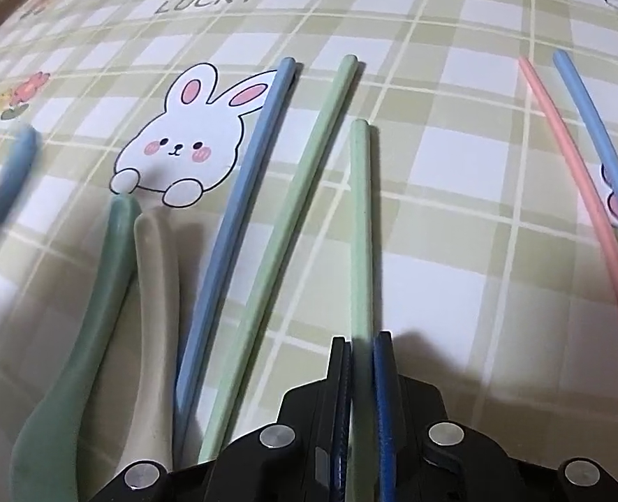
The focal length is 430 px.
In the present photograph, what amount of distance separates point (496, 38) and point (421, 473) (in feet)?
0.695

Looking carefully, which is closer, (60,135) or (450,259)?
(450,259)

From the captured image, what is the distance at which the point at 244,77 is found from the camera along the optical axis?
212 millimetres

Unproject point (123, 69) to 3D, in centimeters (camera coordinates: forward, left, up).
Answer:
(25.1, 12.6, 11.9)

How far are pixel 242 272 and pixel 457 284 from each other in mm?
74

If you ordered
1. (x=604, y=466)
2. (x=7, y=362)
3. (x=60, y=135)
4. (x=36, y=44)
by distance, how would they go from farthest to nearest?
1. (x=36, y=44)
2. (x=60, y=135)
3. (x=7, y=362)
4. (x=604, y=466)

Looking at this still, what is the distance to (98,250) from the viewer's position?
0.573 ft

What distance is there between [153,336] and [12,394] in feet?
0.279

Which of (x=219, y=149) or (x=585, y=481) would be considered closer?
(x=585, y=481)

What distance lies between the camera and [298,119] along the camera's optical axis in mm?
187

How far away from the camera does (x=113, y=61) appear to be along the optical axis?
26.1 cm

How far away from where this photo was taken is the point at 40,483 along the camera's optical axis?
11.2 cm

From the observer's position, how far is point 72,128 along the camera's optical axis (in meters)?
0.229

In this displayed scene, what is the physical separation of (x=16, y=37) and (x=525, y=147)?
0.539 meters

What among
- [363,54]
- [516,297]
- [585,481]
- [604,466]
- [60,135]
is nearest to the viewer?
[585,481]

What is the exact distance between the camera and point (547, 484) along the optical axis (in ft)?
0.207

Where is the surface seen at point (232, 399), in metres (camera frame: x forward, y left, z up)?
(0.130, 0.025, -0.047)

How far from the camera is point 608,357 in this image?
0.359 ft

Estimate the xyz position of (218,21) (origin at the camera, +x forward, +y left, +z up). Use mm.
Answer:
(253, 63, 150)

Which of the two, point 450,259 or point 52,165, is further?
point 52,165

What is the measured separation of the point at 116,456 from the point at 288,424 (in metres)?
0.084

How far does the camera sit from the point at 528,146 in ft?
0.508

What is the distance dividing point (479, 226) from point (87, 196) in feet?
0.586
